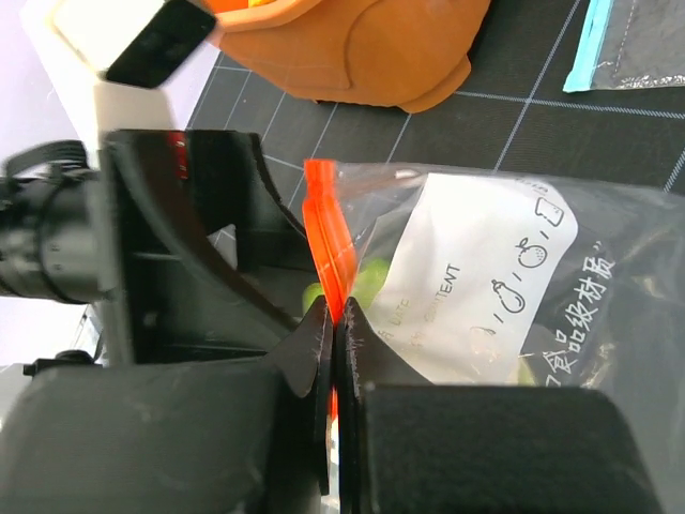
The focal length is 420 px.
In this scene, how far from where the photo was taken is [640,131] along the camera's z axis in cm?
26.5

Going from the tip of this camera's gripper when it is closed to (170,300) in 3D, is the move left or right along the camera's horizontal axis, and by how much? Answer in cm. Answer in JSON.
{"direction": "left", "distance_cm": 5.8}

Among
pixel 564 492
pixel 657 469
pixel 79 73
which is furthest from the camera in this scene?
pixel 657 469

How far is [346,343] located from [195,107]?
678 mm

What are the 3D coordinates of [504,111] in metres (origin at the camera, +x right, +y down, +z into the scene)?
(0.126, -0.114, 0.328)

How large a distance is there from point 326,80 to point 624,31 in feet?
0.714

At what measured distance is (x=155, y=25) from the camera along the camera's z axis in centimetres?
14.3

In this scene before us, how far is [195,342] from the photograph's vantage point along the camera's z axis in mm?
151

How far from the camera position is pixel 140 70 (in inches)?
5.99

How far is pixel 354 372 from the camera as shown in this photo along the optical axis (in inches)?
3.14

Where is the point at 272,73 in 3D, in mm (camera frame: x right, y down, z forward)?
(-67, -171, 390)

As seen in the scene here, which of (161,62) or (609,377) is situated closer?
(161,62)

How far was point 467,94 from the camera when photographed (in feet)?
1.163

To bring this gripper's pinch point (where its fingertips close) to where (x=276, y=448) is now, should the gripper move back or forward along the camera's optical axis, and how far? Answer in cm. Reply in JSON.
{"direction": "back", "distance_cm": 10.9}

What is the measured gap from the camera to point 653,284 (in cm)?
23.9

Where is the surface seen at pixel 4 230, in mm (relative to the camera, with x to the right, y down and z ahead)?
(-137, -10, 167)

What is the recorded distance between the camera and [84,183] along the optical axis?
0.577ft

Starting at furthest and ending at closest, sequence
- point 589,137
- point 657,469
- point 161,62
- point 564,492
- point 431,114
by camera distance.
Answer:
point 431,114 > point 589,137 > point 657,469 > point 161,62 > point 564,492

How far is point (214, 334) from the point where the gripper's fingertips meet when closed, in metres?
0.045

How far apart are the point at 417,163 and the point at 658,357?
8.81 inches

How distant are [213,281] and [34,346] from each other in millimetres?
751

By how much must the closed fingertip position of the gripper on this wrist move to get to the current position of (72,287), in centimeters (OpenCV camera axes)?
(-11.0, -0.5, 2.3)

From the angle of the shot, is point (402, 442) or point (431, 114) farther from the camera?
point (431, 114)

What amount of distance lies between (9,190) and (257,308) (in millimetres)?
121

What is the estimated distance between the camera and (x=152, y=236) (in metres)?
0.137

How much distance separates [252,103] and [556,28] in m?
0.383

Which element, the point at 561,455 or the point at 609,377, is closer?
the point at 561,455
